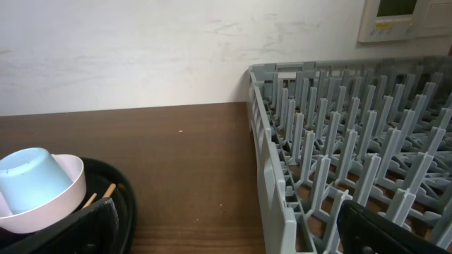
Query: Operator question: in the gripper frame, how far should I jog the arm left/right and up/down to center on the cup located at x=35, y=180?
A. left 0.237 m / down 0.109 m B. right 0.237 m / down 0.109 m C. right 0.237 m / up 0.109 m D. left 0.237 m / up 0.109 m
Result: A
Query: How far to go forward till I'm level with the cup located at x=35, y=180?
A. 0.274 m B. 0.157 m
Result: B
